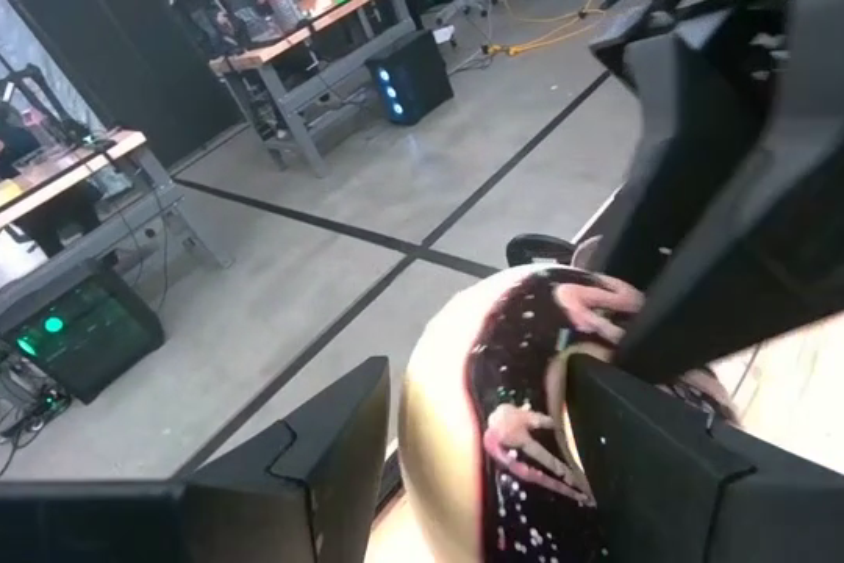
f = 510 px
finger-to-doughnut gap: 0.7 inches
